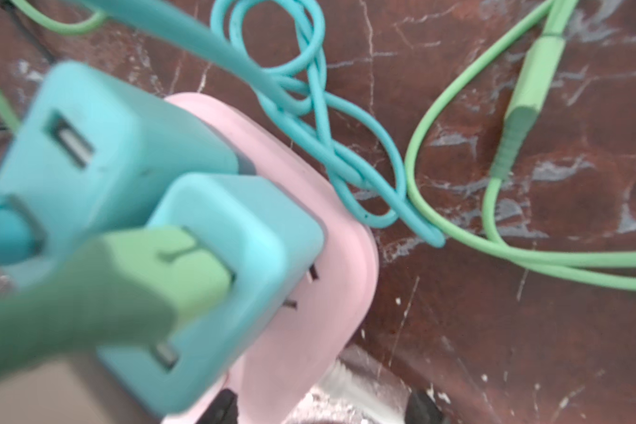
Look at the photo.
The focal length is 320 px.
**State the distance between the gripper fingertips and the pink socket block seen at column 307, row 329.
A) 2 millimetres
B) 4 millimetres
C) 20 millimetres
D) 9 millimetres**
C

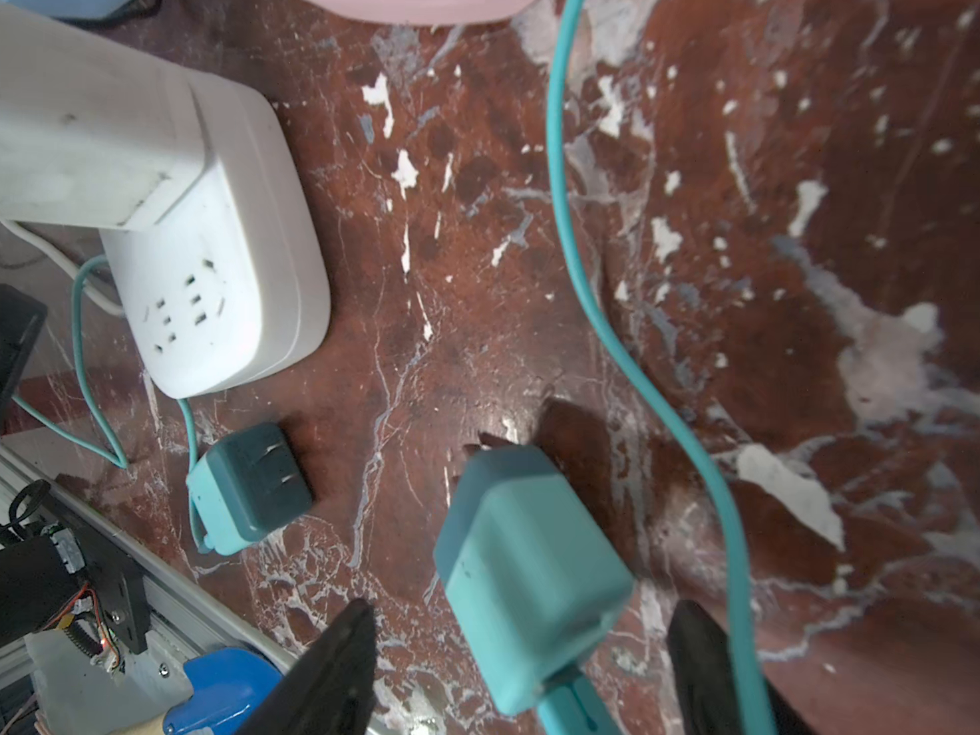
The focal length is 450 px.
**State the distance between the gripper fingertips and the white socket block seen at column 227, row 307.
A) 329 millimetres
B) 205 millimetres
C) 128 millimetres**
C

